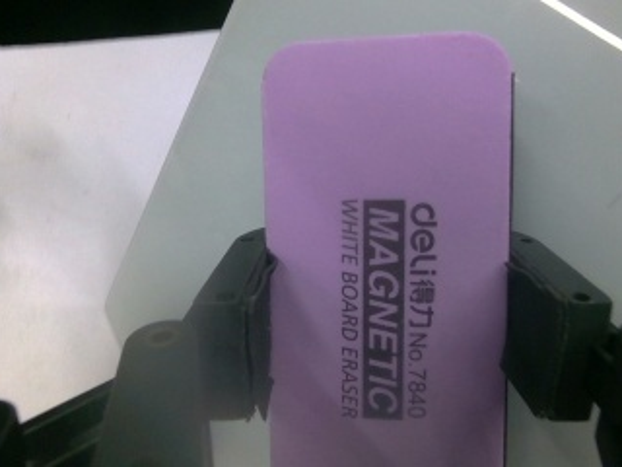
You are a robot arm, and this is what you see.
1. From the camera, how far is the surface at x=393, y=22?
It's roughly 4.7 in from the lens.
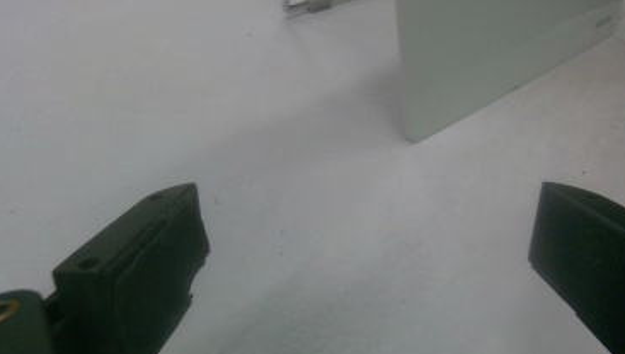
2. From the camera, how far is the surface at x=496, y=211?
It's roughly 6.2 in from the lens.
